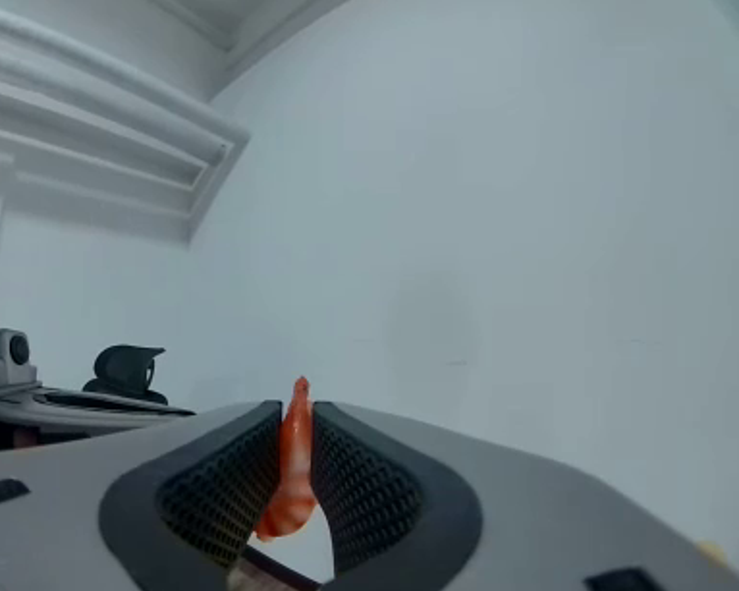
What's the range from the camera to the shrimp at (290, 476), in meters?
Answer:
Looks like 0.099 metres.
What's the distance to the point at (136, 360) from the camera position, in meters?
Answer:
I'd estimate 0.747 metres.
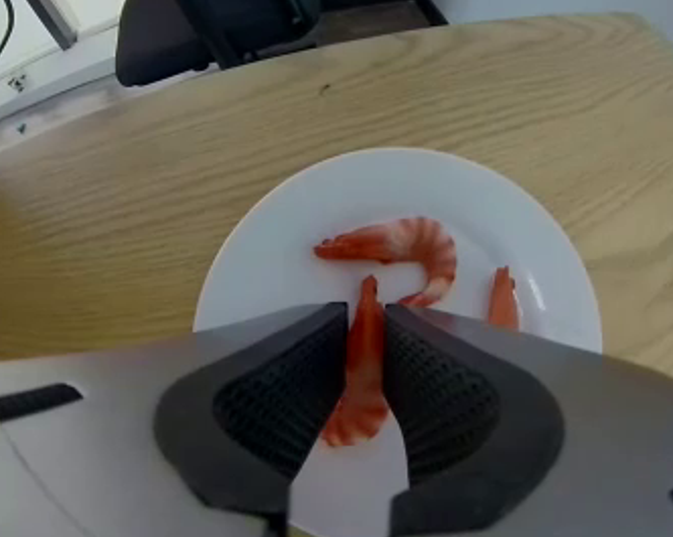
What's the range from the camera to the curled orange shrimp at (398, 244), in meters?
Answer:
Looks like 0.130 metres.
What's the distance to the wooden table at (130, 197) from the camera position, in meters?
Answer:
I'd estimate 0.151 metres.
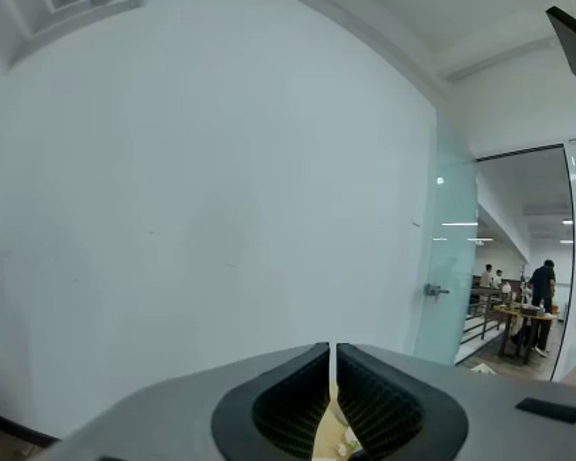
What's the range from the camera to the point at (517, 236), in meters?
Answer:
Looks like 2.511 metres.
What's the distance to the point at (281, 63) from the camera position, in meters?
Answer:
I'd estimate 0.812 metres.
